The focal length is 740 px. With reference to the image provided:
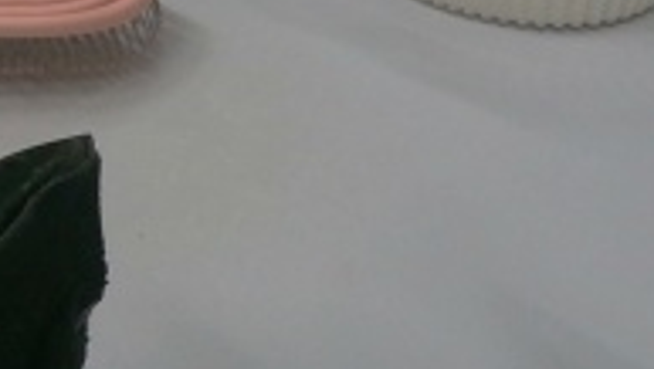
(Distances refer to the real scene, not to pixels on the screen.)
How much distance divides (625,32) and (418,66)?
3.39 inches

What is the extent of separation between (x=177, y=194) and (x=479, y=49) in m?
0.13

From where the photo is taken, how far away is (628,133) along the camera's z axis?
0.792 ft

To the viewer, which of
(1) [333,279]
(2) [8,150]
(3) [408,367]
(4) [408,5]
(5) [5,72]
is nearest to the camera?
(3) [408,367]

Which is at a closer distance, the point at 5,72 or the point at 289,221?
the point at 289,221

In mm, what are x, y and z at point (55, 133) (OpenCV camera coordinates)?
(-95, -18, 259)

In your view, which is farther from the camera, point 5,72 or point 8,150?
point 5,72

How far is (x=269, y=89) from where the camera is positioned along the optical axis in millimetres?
272

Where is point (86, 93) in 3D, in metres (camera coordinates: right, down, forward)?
(-0.091, -0.035, 0.276)

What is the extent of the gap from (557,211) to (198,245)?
105mm

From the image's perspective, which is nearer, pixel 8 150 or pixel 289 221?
pixel 289 221

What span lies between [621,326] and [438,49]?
0.14 meters

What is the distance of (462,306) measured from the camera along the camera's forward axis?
0.19 metres

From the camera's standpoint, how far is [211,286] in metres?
0.20

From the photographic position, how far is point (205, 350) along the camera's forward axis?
0.19m

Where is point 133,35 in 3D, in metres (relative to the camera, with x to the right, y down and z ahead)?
(-0.081, -0.063, 0.307)

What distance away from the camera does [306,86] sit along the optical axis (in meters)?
0.27

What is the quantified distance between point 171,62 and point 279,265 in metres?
0.12

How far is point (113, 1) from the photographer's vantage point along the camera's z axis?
26.6 cm

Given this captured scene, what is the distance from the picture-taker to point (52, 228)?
7.8cm

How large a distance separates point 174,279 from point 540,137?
4.93 inches

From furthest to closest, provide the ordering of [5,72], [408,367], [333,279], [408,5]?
[408,5]
[5,72]
[333,279]
[408,367]

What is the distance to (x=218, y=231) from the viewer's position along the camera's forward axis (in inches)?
8.59
